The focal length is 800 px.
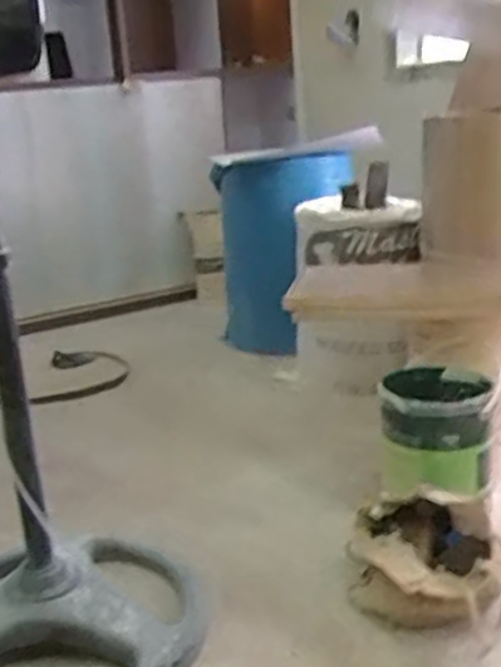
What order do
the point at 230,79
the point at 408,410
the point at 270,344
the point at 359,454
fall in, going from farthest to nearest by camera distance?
the point at 230,79 → the point at 270,344 → the point at 359,454 → the point at 408,410

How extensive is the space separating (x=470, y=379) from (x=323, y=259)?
506 mm

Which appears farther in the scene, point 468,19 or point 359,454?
point 359,454

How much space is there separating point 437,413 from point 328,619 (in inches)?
12.93

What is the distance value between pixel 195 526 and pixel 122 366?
3.534ft

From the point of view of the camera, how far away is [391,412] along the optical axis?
3.834ft

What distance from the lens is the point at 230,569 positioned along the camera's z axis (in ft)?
3.761

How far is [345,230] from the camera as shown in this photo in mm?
1714

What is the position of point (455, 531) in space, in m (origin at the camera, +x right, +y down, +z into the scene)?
(0.280, 0.273, 1.097)

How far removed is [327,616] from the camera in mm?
1044

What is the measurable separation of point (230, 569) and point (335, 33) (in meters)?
2.052

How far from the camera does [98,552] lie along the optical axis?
1.163 metres

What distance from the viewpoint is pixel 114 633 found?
3.086 ft

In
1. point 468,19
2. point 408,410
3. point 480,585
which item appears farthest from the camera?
point 408,410

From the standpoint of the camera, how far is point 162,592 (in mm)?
1123

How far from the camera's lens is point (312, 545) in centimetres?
121.8

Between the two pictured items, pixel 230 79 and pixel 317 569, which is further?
pixel 230 79

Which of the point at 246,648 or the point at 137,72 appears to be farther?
the point at 137,72

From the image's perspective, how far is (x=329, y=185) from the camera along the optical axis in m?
2.075

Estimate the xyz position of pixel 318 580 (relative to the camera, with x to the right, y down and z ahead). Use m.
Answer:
(0.096, 0.351, 1.122)

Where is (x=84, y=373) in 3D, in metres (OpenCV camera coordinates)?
(-0.446, 0.110, 2.139)

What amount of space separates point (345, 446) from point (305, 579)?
1.319ft

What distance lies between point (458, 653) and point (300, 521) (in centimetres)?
39.9
